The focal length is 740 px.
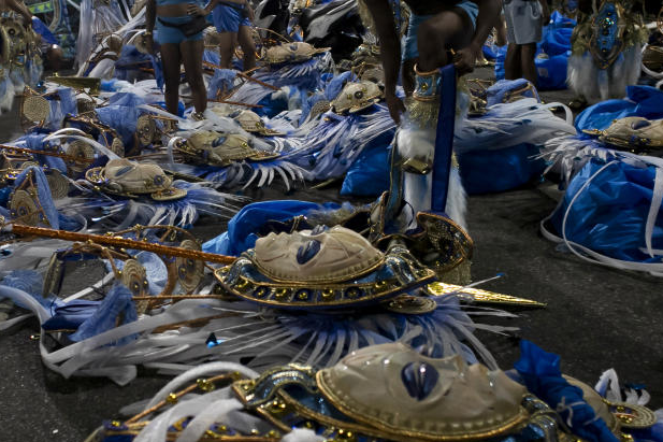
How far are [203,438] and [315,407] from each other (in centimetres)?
24

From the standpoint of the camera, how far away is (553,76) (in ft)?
26.2

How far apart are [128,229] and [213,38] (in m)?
6.31

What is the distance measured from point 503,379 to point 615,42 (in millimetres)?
5228

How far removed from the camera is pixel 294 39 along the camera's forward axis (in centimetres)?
1007

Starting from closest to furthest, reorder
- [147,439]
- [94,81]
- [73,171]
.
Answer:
[147,439] → [73,171] → [94,81]

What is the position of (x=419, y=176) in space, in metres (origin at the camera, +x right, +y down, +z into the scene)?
(0.38, -0.19, 3.25)

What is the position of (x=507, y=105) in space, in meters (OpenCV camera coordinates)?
(1.11, -0.73, 4.74)

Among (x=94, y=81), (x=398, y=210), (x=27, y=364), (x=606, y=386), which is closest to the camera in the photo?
(x=606, y=386)

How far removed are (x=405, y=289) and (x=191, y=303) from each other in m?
0.76

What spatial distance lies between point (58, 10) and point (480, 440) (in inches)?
525

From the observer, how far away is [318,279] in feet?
8.23

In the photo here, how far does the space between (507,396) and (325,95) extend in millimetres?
5085

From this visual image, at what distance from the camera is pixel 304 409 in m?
1.53

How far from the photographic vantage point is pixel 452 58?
3.12 m

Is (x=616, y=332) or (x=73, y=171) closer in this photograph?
(x=616, y=332)

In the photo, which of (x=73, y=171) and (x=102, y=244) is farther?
(x=73, y=171)

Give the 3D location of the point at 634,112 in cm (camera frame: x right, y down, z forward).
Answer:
(176, -63, 439)

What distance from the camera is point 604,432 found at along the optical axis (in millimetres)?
1563

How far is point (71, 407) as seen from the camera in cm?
233

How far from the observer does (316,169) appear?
517 centimetres

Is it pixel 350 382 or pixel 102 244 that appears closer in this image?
pixel 350 382

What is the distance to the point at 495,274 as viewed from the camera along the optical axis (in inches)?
132
